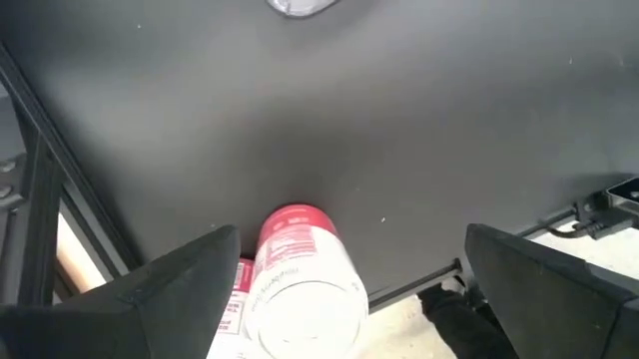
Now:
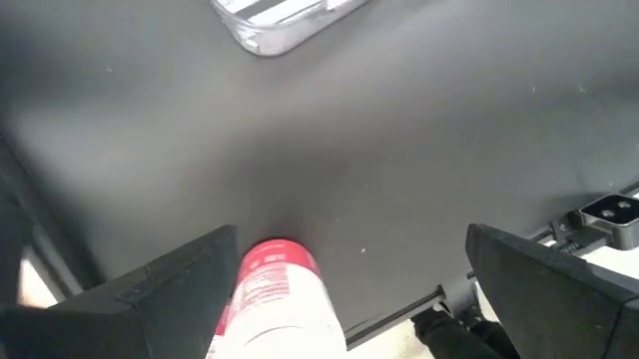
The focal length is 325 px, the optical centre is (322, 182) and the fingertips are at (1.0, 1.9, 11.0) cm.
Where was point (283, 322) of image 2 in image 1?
[309, 277]
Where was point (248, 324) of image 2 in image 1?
[274, 278]
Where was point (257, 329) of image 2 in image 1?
[283, 283]
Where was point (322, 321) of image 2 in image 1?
[347, 279]
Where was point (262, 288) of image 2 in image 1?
[287, 246]
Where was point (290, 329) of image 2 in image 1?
[315, 284]
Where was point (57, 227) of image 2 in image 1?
[88, 185]
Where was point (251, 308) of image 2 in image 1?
[277, 264]
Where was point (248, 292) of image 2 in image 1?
[273, 250]
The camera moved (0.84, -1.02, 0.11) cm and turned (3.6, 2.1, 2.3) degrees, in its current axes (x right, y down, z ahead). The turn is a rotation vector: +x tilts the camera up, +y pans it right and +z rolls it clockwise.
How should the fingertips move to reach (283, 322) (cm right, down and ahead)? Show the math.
Same point in image 1: (309, 277)
Lens distortion: small
With the camera's turn undone = (309, 277) rotated by (-3.6, -2.1, -2.3) degrees = (301, 301)
Disparity in y = 301 - 322 = -21 px
Pixels from centre = 301 - 182 = 119 px
Depth = (focal length * move down - pixels from centre * move ahead) / disparity = (325 * (-1.02) - 119 * 0.11) / (-21) = (-331.5 - 13.09) / (-21) = -344.59 / (-21) = 16.4 cm
Right of the camera = (x - centre x) * depth / focal length = (283 - 322) * 16.4 / 325 = -2.0 cm
Down from the camera = (y - centre y) * depth / focal length = (322 - 182) * 16.4 / 325 = 7.1 cm
From the fingertips = (right, down, depth) - fingertips = (-2.0, 7.1, 16.4) - (1.0, 1.9, 11.0) = (-3.0, 5.2, 5.4) cm
Between the fingers? no
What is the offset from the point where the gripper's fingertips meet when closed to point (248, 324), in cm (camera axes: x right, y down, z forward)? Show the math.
Same point in image 1: (274, 278)
Lens distortion: small
With the camera's turn undone = (274, 278) rotated by (-3.6, -2.1, -2.3) degrees = (265, 303)
Disparity in y = 303 - 324 = -21 px
Pixels from centre = 303 - 182 = 121 px
Depth = (focal length * move down - pixels from centre * move ahead) / disparity = (325 * (-1.02) - 121 * 0.11) / (-21) = (-331.5 - 13.31) / (-21) = -344.81 / (-21) = 16.4 cm
Right of the camera = (x - centre x) * depth / focal length = (248 - 322) * 16.4 / 325 = -3.7 cm
Down from the camera = (y - centre y) * depth / focal length = (324 - 182) * 16.4 / 325 = 7.2 cm
From the fingertips = (right, down, depth) - fingertips = (-3.7, 7.2, 16.4) - (1.0, 1.9, 11.0) = (-4.7, 5.3, 5.4) cm
Between the fingers? no
